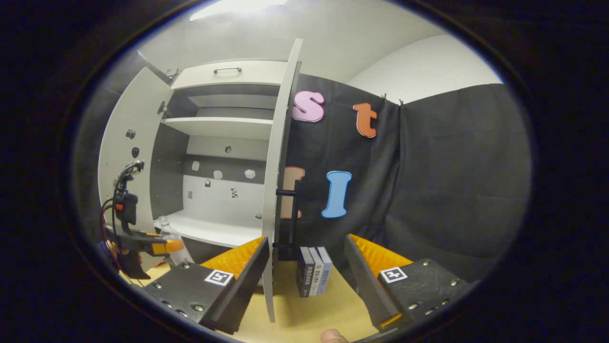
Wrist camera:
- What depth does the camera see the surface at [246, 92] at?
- 483 mm
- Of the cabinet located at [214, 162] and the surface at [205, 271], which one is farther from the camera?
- The cabinet located at [214, 162]
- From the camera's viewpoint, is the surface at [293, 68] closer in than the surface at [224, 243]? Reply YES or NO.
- YES
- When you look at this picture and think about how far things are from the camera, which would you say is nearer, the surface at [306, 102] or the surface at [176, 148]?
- The surface at [176, 148]
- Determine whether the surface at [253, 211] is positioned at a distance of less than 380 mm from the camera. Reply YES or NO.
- NO
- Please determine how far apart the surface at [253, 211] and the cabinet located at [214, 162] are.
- 339 mm
